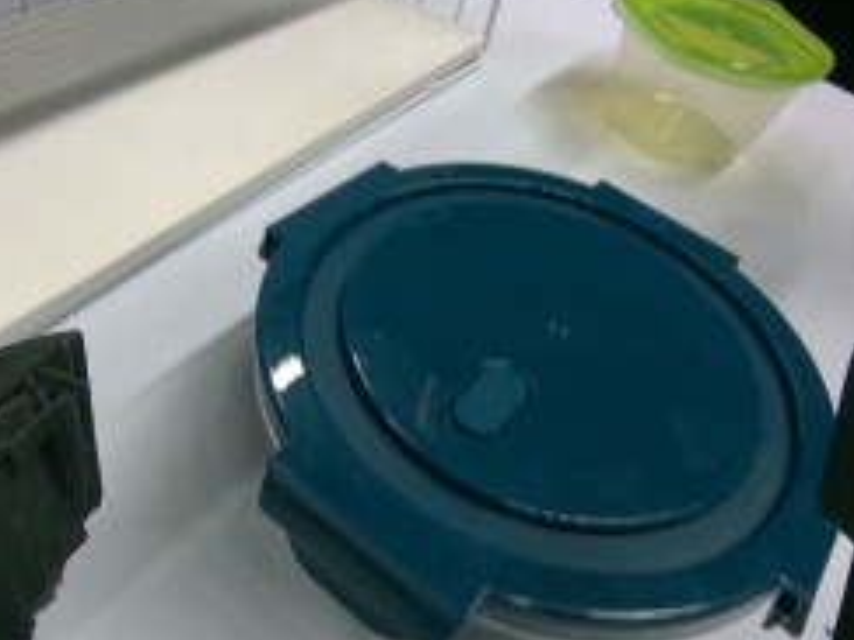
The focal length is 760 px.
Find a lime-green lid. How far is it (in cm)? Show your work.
Position in the image: (719, 29)
Edge pixels: (621, 3), (829, 63)
Span in pixels = √((829 − 621)² + (63 − 3)²) = 216 px
Actual span ≈ 10.7 cm
Distance = focal length × actual span ÷ span in pixels = 760 × 10.7 ÷ 216 = 37.6 cm
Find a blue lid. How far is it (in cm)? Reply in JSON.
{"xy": [551, 407], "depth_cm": 17.9}
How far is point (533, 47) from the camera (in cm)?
46.1
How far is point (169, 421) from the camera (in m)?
0.234
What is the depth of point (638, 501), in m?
0.164
